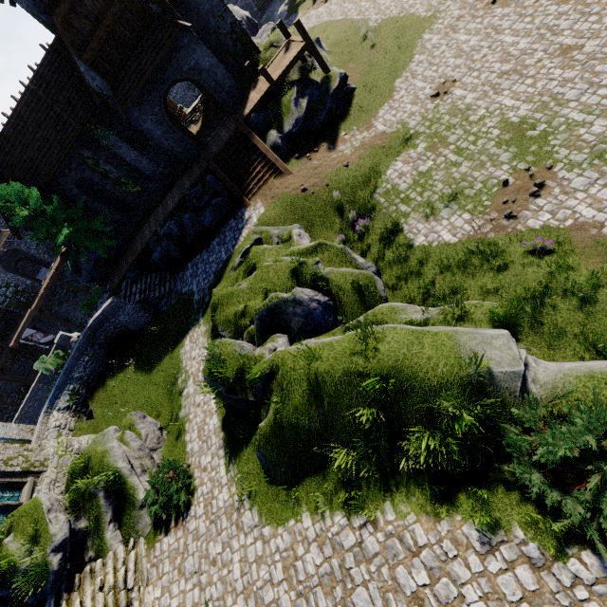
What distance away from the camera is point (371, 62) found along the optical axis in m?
19.8

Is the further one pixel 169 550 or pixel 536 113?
pixel 536 113

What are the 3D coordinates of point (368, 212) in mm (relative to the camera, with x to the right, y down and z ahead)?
(3146, -4386, 14695)

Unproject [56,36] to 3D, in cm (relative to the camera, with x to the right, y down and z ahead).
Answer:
(-1491, -1611, 1831)

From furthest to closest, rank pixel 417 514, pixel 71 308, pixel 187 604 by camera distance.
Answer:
pixel 71 308 > pixel 187 604 > pixel 417 514

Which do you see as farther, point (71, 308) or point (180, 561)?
point (71, 308)

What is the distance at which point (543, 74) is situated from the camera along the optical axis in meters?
11.7

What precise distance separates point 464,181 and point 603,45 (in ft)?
20.1

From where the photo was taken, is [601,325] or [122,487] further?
[122,487]

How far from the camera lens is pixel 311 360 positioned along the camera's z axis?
8031 mm

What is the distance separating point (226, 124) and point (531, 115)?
1724 centimetres

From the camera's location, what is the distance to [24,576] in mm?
10023

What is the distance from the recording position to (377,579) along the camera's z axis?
20.3 feet

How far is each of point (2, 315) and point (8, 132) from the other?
2317cm

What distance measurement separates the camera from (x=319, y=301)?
11094mm

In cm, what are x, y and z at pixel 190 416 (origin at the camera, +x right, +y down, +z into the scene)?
(-490, 490, 1311)

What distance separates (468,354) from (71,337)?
3152cm

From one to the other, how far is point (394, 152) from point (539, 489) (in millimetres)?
14671

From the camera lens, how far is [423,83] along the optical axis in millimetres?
15844

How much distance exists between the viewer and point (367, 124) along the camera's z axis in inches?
686

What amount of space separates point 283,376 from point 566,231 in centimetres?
953

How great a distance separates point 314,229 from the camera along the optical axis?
15.8 metres

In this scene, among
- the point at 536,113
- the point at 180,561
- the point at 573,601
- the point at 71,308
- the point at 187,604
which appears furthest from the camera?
the point at 71,308
